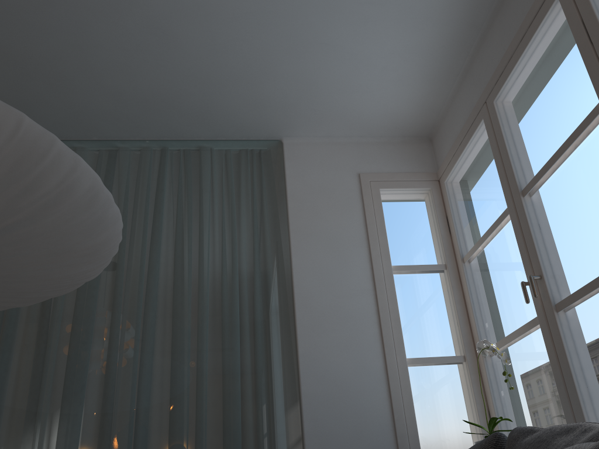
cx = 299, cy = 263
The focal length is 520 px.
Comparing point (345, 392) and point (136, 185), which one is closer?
point (345, 392)

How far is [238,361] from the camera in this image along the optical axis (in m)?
2.60

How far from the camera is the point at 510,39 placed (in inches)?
91.1

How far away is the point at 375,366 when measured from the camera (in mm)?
2654

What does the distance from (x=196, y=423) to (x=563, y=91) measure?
26.4m

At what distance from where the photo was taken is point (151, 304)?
2689 mm

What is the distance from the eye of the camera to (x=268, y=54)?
2590 millimetres

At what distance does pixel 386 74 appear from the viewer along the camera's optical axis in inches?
109

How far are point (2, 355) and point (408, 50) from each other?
99.0 inches

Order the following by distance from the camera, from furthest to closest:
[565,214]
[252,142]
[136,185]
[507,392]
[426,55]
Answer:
[507,392]
[565,214]
[252,142]
[136,185]
[426,55]

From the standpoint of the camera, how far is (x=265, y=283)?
279 cm

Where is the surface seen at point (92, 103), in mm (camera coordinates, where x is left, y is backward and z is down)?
(1126, -2808, -870)

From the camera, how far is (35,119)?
9.49 feet

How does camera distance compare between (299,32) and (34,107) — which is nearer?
(299,32)

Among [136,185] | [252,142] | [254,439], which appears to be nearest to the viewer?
[254,439]

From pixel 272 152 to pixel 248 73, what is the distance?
1.86ft

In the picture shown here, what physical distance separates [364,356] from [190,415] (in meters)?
0.91

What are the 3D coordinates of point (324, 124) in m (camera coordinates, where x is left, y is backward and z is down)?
(-0.15, -3.11, -0.83)

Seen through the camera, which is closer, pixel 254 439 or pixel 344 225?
pixel 254 439

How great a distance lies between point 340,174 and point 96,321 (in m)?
1.61

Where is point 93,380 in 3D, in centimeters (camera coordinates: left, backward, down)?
(100, -250, 57)

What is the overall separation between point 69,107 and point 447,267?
2.27 meters

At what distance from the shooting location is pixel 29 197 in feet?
4.38
